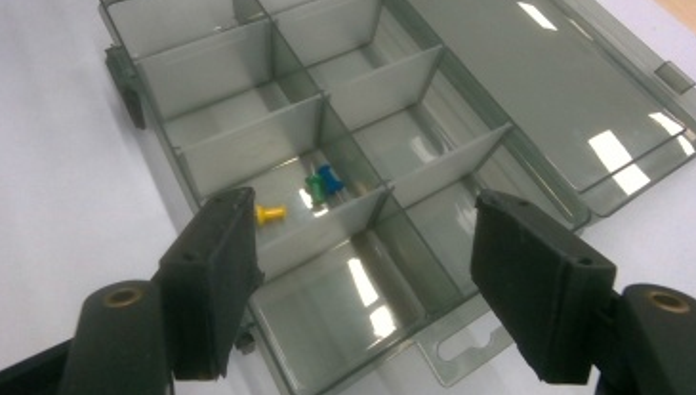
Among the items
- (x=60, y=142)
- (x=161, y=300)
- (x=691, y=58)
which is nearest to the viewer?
(x=161, y=300)

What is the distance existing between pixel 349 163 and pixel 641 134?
17.5 cm

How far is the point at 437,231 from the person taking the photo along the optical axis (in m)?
0.195

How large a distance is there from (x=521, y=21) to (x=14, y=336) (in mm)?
311

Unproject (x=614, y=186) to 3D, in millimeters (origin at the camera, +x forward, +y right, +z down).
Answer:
(220, 138, -6)

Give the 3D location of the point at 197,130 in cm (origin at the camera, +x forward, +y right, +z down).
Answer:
(20.1, -7.5, -3.3)

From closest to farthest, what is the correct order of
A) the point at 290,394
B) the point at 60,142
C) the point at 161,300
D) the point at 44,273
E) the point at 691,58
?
1. the point at 161,300
2. the point at 290,394
3. the point at 44,273
4. the point at 60,142
5. the point at 691,58

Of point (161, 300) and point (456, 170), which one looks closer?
point (161, 300)

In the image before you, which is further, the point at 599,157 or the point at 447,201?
the point at 599,157

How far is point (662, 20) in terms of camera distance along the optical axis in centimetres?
28.4

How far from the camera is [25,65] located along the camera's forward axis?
206mm

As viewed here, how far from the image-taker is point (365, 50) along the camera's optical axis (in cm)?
23.5

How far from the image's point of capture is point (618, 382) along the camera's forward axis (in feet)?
0.207

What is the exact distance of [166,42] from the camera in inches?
8.55

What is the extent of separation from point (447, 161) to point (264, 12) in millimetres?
107

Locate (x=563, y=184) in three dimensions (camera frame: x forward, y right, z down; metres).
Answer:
(0.168, 0.085, -0.005)

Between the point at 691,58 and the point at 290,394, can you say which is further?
the point at 691,58

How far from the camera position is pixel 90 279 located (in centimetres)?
16.7

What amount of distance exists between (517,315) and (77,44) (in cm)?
24.8

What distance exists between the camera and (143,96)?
0.167m

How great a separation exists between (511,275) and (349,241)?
106 mm

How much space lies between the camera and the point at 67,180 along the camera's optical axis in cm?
18.3

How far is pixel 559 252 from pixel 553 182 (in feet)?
0.366
